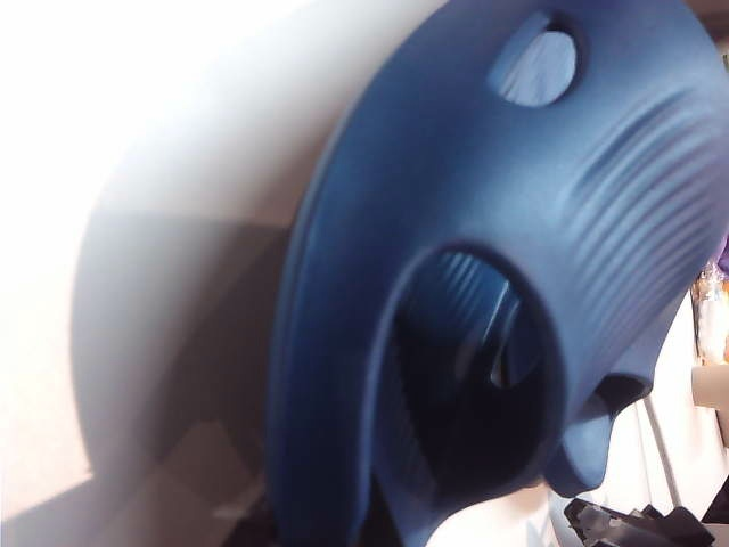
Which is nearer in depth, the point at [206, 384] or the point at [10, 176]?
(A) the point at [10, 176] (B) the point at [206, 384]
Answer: (A) the point at [10, 176]
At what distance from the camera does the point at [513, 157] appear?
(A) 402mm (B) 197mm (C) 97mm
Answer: (C) 97mm
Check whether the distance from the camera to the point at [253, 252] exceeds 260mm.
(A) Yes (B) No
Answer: (B) No
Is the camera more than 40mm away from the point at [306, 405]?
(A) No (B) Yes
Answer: (B) Yes
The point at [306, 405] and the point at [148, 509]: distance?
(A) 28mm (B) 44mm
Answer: (B) 44mm
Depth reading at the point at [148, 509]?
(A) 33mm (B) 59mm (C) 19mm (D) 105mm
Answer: (D) 105mm
